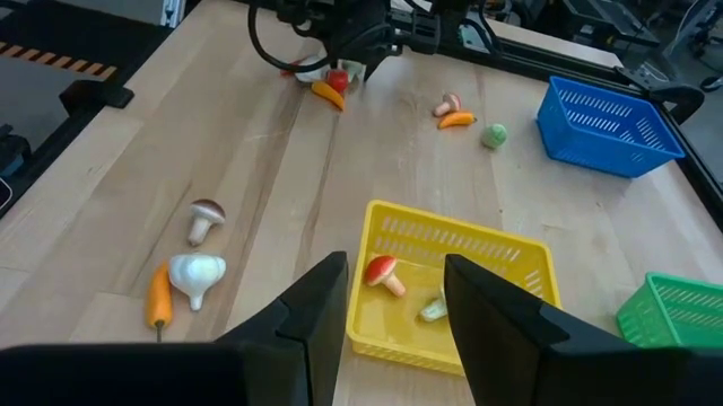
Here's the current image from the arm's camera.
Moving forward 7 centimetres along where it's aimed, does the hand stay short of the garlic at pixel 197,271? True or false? True.
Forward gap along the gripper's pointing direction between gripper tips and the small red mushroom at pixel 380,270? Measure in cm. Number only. 15.5
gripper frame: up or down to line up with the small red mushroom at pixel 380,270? down
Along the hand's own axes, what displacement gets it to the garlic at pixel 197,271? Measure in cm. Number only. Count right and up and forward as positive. [-12.4, -7.3, 12.1]
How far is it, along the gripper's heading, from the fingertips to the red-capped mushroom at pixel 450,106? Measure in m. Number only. 0.384
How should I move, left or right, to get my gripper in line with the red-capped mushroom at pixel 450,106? right
